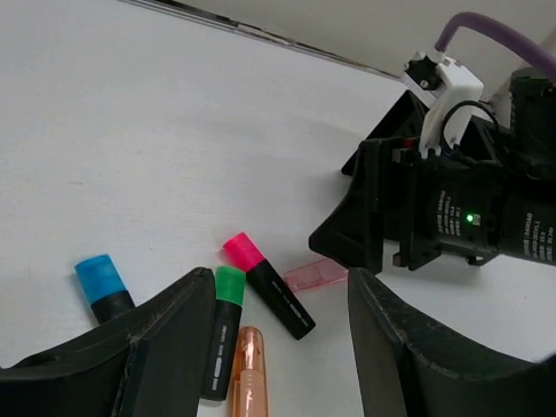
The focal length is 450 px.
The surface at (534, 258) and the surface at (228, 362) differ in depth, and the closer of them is the surface at (534, 258).
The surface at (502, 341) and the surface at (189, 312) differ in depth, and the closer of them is the surface at (189, 312).
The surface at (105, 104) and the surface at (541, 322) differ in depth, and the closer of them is the surface at (105, 104).
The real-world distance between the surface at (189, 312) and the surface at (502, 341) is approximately 18.8 in.
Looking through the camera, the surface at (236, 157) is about 18.5 in away.
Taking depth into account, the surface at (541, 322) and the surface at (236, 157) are 16.7 in apart.
